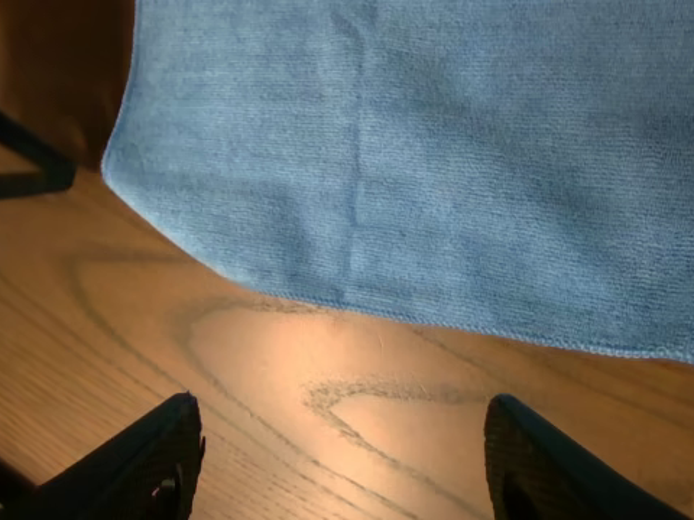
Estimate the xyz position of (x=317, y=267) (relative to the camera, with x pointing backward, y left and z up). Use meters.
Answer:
(-0.237, 0.015, -0.004)

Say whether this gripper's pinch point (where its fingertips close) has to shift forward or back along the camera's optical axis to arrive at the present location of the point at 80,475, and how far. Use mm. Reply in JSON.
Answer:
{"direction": "back", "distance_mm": 34}

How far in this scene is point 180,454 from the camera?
84mm

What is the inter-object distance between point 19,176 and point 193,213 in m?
0.091

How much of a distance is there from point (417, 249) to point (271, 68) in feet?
0.390

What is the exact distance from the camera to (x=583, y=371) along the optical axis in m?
0.199

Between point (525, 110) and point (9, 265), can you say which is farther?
point (9, 265)

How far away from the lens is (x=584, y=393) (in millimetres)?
200

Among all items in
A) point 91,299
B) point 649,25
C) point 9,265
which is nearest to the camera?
point 649,25

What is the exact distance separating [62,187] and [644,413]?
0.302 metres

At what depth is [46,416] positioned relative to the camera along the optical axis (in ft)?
1.042

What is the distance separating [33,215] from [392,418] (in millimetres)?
267

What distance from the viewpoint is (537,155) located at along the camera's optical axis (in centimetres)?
19.9

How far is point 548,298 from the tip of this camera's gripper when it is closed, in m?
0.139

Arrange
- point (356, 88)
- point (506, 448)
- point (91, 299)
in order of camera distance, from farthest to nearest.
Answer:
point (91, 299) > point (356, 88) > point (506, 448)

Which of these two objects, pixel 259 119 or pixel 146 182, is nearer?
pixel 259 119

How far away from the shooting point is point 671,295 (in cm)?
18.5

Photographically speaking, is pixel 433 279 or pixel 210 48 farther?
pixel 210 48

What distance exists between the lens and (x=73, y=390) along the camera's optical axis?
30.7 centimetres

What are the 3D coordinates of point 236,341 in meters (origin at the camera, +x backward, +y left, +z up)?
(-0.258, 0.061, -0.045)

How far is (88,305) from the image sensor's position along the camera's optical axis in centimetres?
29.6

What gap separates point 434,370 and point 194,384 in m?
0.140

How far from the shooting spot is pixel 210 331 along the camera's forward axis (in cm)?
26.4

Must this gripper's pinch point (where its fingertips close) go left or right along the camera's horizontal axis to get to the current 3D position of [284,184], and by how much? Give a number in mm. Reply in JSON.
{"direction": "left", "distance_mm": 30}

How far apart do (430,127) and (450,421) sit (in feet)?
0.446

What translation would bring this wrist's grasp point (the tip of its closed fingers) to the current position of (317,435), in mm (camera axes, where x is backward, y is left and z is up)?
(-150, 14, -58)

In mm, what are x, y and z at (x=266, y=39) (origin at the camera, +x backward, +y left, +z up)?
(-238, 41, 113)
